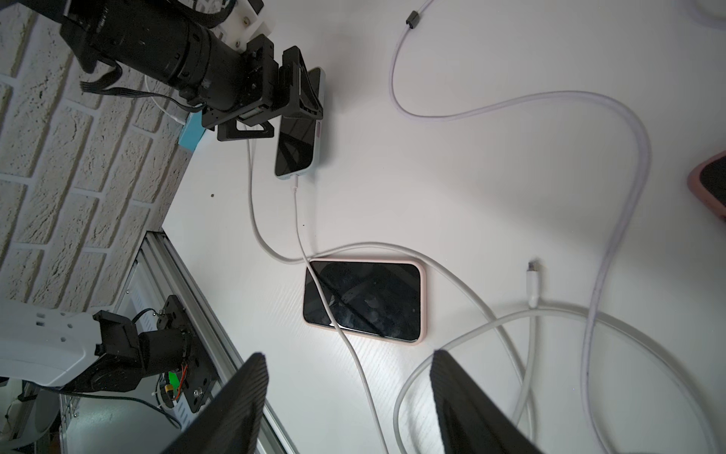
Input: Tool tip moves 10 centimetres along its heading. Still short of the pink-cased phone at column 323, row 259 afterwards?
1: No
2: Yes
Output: 2
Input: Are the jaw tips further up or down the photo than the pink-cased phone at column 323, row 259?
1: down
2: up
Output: 1
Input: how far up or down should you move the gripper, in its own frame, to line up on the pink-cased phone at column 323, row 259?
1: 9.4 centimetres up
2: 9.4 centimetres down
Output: 2
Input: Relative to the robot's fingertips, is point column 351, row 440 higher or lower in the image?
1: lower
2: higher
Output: 1
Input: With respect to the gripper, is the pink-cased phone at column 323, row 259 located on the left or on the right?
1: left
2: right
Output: 1
